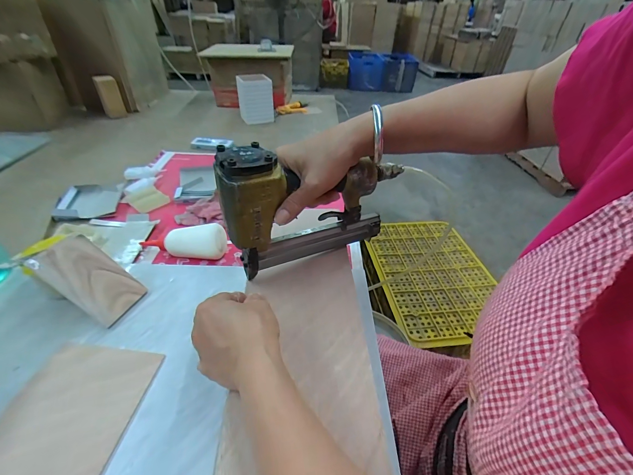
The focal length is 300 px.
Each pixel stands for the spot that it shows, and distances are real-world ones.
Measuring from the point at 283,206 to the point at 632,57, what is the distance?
0.29 m

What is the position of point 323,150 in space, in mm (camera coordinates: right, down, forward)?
(7, -92, 318)

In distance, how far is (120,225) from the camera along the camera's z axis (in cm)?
65.0

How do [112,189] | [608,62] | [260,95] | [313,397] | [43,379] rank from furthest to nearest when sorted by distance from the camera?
[260,95], [112,189], [43,379], [313,397], [608,62]

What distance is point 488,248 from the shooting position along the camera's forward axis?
1.68 m

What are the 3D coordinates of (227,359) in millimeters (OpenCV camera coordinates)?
(-77, 105, 262)

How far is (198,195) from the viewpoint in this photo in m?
0.75

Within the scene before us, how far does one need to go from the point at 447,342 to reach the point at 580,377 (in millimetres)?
838

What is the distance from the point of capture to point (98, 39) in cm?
107.8

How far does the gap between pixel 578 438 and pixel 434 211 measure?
2044 mm

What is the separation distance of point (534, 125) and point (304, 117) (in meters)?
1.05

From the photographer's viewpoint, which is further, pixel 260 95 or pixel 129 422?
pixel 260 95

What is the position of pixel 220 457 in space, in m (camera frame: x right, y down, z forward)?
(-0.078, 0.179, 0.247)

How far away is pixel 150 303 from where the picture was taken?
0.46 meters

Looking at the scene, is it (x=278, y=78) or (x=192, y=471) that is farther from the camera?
(x=278, y=78)

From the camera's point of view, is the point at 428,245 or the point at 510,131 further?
the point at 428,245

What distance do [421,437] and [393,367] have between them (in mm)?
97

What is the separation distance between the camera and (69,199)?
707 mm

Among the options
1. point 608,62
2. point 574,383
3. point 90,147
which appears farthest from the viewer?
point 90,147

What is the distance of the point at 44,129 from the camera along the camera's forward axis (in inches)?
41.63

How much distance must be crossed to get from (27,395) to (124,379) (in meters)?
0.10

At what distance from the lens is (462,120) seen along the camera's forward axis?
0.33 m

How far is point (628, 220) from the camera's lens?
0.16 metres
